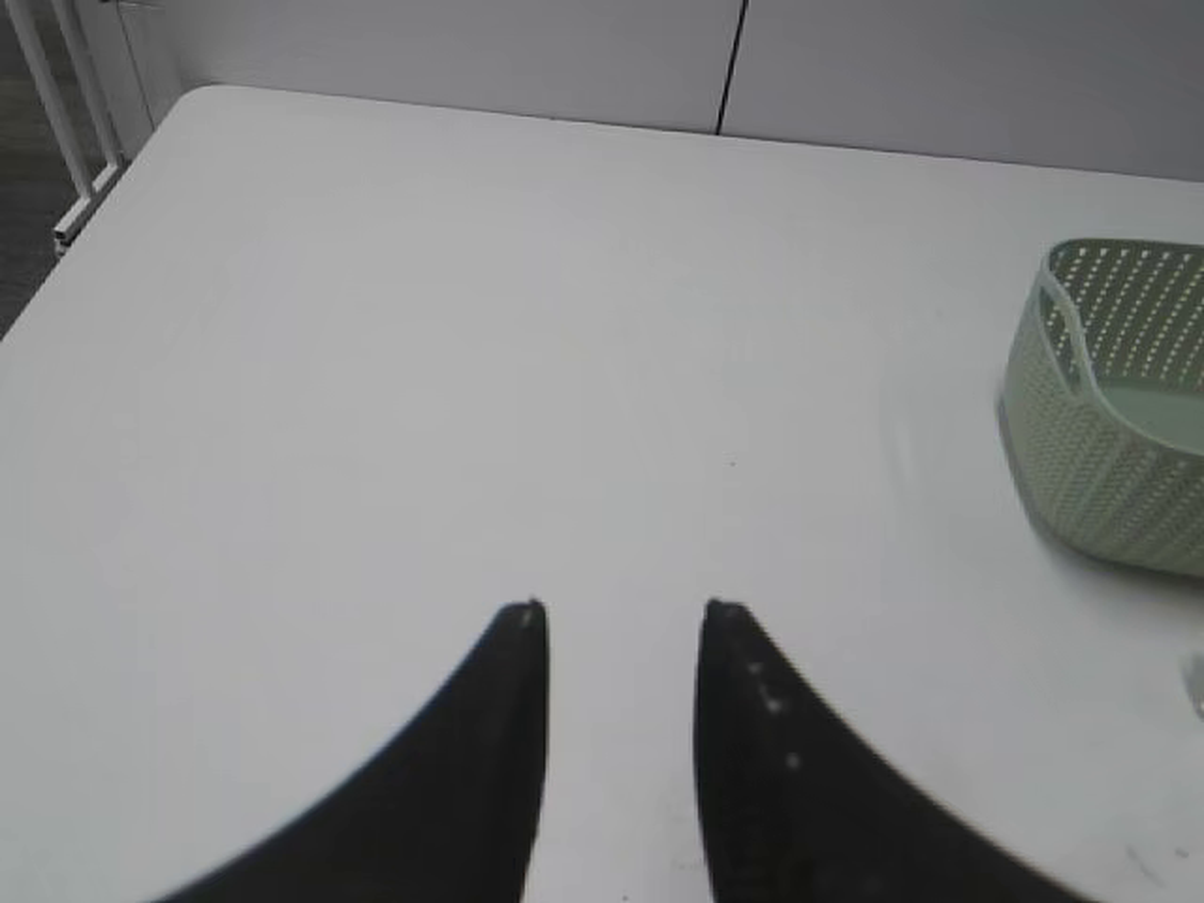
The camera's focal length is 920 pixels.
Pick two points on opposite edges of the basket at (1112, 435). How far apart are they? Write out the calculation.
Actual size ≈ 14.3 cm
Edges: (1100, 237), (1100, 559)
Apparent size = 559 - 237 = 322 px
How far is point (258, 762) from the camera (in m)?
0.327
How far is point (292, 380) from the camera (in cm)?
45.1
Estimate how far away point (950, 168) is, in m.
0.621
